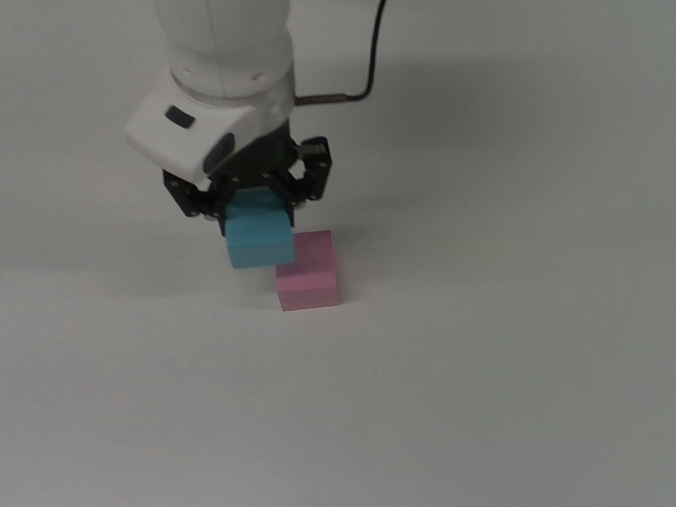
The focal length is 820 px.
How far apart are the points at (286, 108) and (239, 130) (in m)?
0.045
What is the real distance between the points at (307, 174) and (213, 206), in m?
0.088
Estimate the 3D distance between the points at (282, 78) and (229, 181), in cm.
13.6
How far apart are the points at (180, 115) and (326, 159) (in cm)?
15.5
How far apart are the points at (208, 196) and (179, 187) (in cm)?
4.6
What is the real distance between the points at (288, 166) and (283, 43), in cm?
15.0
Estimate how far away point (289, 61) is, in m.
0.572
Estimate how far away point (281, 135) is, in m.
0.626
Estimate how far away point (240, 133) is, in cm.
57.0
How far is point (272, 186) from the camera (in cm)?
69.4
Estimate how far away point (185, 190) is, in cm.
67.9
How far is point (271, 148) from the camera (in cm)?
62.4
